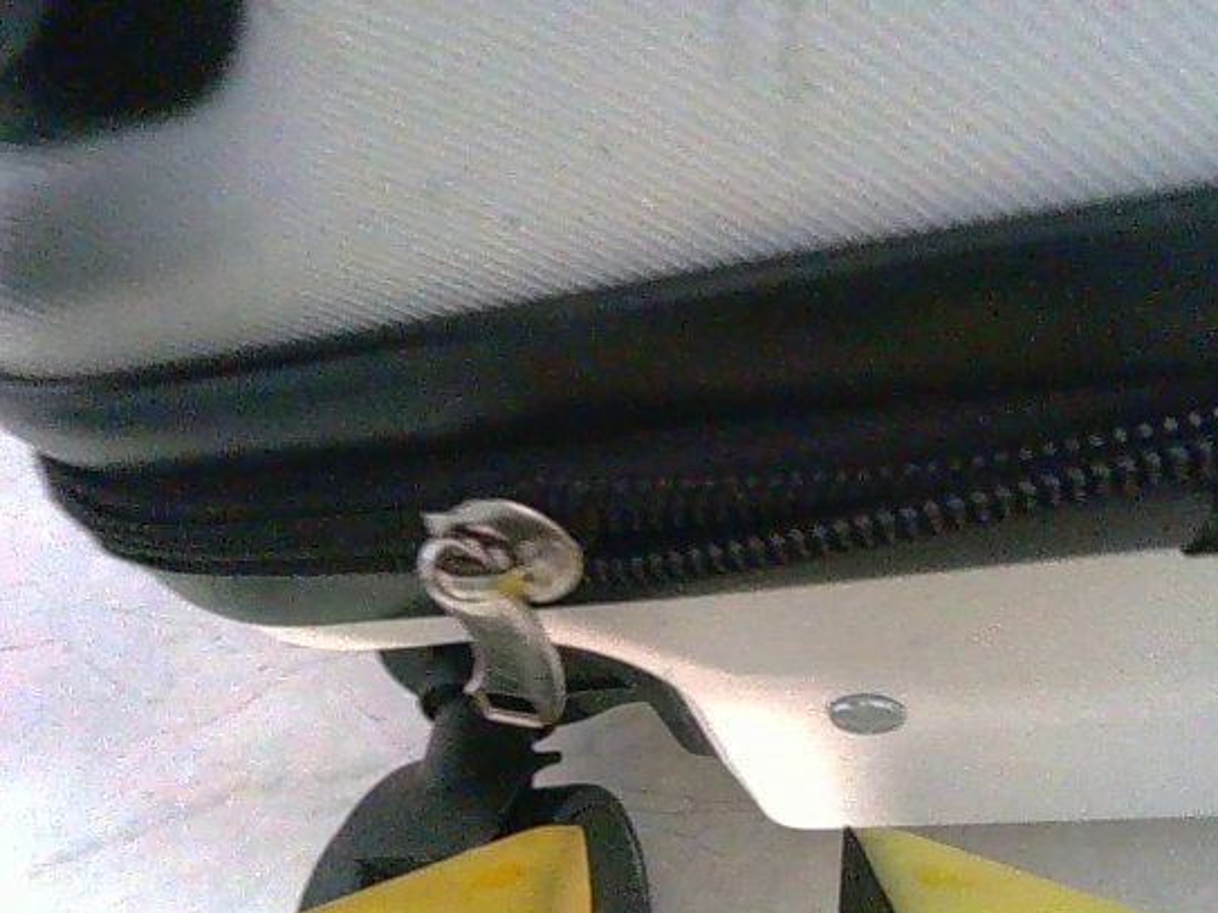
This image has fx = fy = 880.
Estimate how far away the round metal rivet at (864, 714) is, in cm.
11.4
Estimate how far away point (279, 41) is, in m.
0.062
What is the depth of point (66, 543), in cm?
32.6
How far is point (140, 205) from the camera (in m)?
0.072
